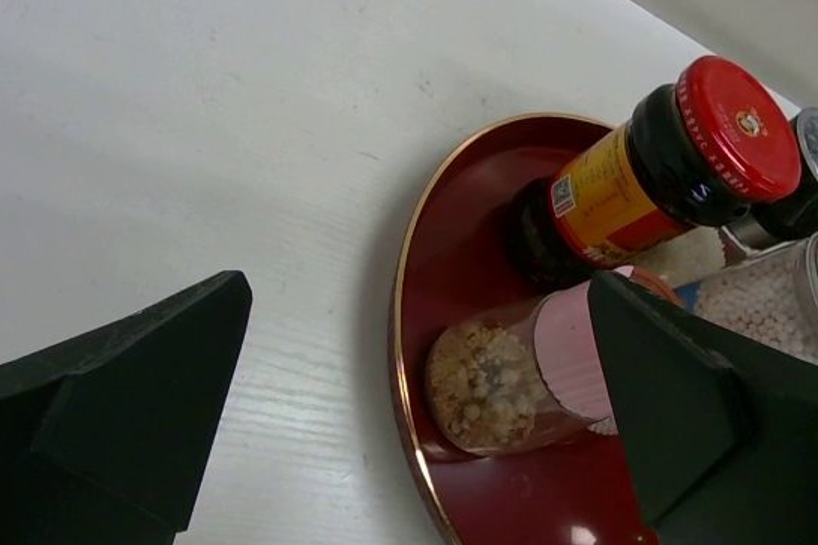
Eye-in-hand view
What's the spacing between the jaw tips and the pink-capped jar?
About 9.4 cm from the pink-capped jar.
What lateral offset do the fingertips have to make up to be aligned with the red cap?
I'd say 12.3 cm to the right.
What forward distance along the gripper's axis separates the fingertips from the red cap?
9.0 cm forward.
